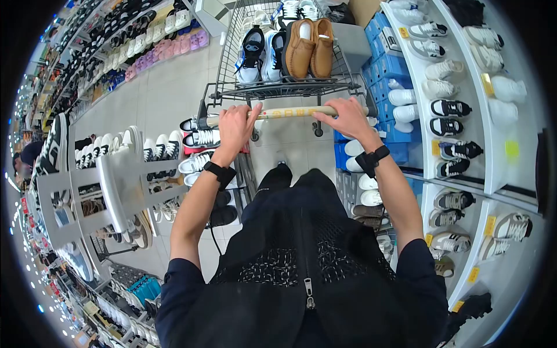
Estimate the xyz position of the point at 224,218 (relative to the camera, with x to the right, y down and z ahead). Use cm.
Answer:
(-29.4, 24.8, 93.6)

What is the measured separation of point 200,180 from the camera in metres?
0.371

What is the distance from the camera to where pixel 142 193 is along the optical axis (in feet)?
2.076

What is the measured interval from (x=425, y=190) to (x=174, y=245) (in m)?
1.057

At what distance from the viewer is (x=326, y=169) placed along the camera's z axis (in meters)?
1.470

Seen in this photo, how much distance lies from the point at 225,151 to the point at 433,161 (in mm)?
966

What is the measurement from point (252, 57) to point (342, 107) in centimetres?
42.2

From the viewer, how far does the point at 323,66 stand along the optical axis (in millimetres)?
556

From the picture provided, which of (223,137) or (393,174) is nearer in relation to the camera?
(393,174)

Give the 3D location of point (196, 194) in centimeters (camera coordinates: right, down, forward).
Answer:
(-17.7, 4.6, 35.7)

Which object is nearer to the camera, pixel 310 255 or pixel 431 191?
pixel 310 255

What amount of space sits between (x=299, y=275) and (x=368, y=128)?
0.359 metres

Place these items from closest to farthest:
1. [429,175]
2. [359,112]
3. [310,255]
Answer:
[310,255] → [359,112] → [429,175]

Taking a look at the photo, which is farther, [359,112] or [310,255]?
[359,112]

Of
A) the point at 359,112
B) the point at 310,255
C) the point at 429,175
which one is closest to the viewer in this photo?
the point at 310,255

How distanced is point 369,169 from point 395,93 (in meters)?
0.739

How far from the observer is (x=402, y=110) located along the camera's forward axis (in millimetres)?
801

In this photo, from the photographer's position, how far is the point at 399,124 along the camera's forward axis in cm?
93.8

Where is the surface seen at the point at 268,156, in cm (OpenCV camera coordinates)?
(-7.9, -14.0, 145.2)

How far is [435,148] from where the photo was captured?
64.0 cm

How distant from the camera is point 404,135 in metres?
0.985

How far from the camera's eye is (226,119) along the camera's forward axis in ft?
1.377

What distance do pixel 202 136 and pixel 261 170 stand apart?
66.2 centimetres
